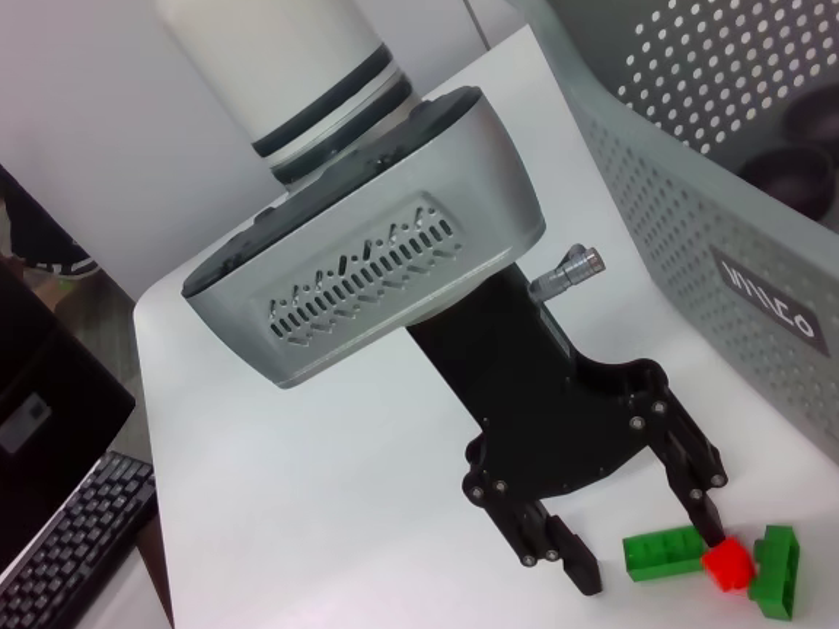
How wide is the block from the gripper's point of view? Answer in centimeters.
1.7
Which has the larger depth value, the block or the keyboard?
keyboard
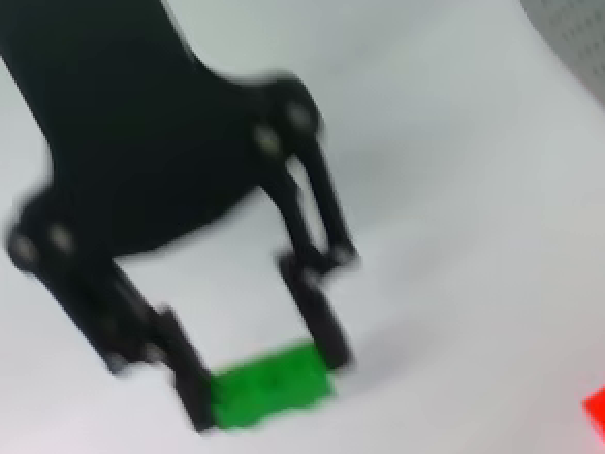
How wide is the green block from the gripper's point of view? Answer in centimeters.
1.7
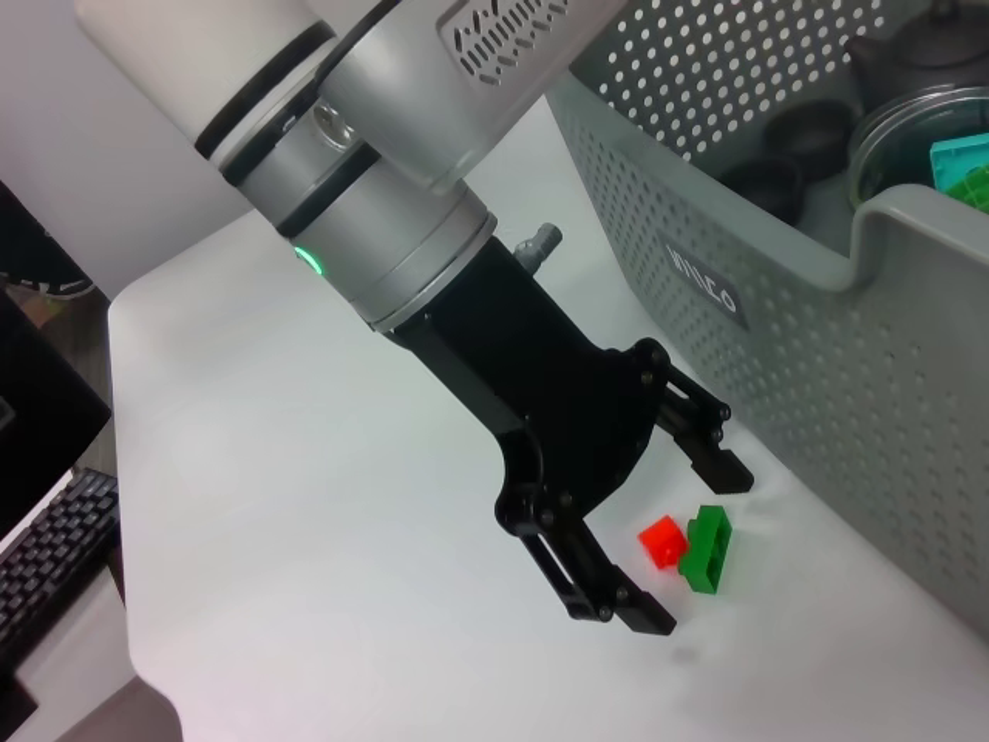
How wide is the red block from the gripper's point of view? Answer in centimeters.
1.7
